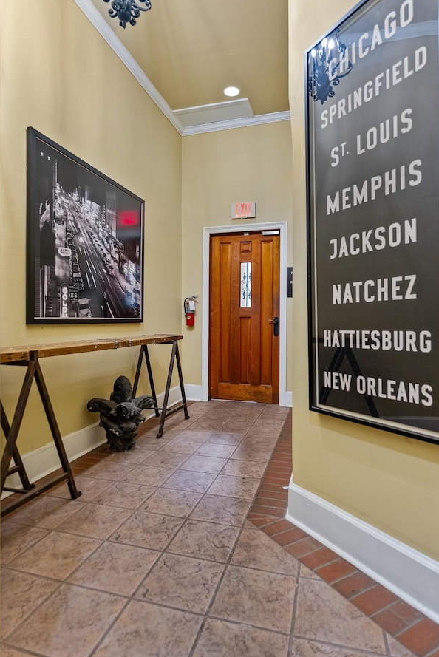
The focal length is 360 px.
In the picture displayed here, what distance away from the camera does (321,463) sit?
1.78 metres

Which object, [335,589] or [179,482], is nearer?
[335,589]

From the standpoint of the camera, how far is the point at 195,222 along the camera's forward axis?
186 inches

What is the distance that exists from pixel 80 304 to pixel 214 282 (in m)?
2.27

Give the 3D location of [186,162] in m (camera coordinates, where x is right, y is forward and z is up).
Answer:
(-0.43, 4.71, 2.17)

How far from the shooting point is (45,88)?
2380 millimetres

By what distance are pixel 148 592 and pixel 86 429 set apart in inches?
67.8

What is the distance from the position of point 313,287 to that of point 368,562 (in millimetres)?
1201

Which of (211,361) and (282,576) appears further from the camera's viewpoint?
(211,361)

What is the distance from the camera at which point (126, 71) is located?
3338 mm

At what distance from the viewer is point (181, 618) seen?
1.29 meters

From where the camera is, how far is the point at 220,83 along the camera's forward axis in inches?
148

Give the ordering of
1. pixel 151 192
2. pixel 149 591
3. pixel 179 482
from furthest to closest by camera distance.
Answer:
pixel 151 192
pixel 179 482
pixel 149 591

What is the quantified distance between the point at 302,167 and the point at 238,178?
9.38ft

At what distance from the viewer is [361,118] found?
154 cm

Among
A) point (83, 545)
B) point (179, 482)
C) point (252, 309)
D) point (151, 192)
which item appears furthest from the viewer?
point (252, 309)

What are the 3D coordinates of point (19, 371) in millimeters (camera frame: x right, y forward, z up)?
(-1234, 2244, -263)

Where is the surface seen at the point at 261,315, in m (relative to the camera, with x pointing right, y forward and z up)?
(0.52, 4.58, 0.17)

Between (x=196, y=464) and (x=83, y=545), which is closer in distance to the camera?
(x=83, y=545)

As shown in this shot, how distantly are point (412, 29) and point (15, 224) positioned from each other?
7.15ft

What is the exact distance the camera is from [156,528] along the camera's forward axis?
1838mm

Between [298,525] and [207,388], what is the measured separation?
116 inches

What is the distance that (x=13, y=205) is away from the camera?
216 centimetres
